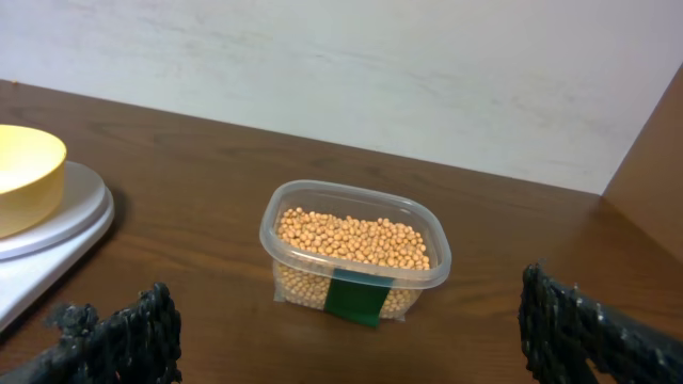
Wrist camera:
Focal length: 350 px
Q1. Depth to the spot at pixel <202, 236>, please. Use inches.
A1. approx. 13.9 in

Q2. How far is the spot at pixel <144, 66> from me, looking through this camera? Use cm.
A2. approx. 56.2 cm

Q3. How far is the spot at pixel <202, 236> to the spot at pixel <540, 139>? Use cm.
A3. approx. 58.9 cm

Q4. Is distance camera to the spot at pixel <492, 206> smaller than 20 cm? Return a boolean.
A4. false

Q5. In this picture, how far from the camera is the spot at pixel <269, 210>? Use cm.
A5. approx. 29.0 cm

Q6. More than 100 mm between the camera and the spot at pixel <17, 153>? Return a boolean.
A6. true

